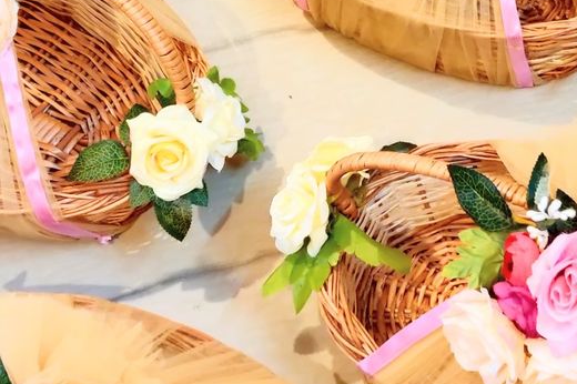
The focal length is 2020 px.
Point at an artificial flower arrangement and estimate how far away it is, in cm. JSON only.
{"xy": [173, 150], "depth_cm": 150.1}
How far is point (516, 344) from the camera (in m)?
1.355
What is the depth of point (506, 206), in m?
1.370
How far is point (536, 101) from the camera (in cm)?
166.4
